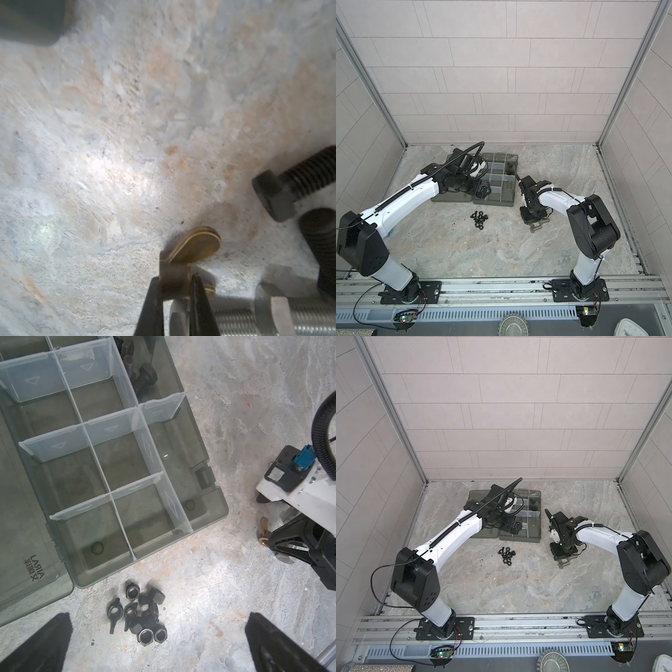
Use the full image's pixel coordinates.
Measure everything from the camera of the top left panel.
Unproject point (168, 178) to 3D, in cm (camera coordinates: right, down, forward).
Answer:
(0.0, 0.5, 8.7)

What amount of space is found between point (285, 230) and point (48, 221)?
0.421ft

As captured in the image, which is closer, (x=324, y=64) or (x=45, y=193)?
(x=324, y=64)

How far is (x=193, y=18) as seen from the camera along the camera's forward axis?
2.56 inches

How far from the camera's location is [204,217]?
0.298 ft

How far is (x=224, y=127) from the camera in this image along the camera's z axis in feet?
0.245

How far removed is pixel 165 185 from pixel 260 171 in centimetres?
4.2

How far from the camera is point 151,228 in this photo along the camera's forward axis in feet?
0.327

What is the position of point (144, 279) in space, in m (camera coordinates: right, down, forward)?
(-0.014, 0.065, 0.114)

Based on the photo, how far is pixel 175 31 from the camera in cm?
6.7

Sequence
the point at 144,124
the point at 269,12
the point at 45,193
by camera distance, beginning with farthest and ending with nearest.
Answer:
the point at 45,193
the point at 144,124
the point at 269,12

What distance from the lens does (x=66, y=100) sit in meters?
0.084

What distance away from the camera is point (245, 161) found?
7.8 centimetres

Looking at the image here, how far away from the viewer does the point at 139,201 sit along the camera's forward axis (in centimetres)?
9.5

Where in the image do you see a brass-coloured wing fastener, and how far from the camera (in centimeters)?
(195, 247), 9.3 centimeters

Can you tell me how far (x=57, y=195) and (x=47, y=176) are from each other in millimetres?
10

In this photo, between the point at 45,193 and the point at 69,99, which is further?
the point at 45,193

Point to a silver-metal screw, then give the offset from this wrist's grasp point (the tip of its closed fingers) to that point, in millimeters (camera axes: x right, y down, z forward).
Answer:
(288, 318), offset (52, 8, -11)
